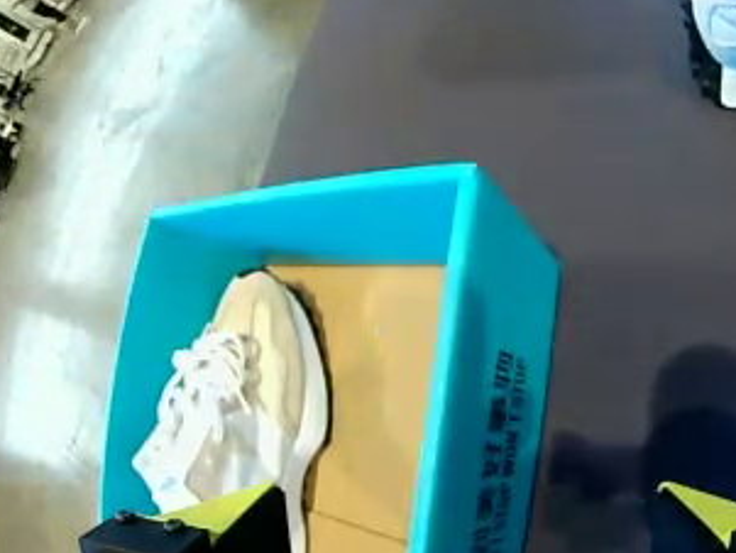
Input: What distance separates the spot at (279, 471) from the camera (centimeters)? Return JSON.
Output: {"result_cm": 37.2}
Input: Report the depth value at the beige shoe seen at (245, 392). Report lengths in centimeters. Return JSON.
Output: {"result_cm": 37.6}
Input: Quick one: the spot at (37, 431) or the spot at (382, 539), which is farther out from the camera? Return JSON.
Output: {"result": "spot at (37, 431)"}
Input: Going by depth from the camera, is the spot at (319, 294) the nearer one relative to the spot at (690, 461)? Return JSON.
Output: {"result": false}
Input: how far away is the spot at (279, 471) from the beige shoe seen at (245, 392)
Report lengths in centimeters. Return JSON.
Output: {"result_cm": 6.4}
Input: what is distance of the spot at (397, 341) to the camera
Report lengths in centimeters. Return JSON.
Output: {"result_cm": 39.4}
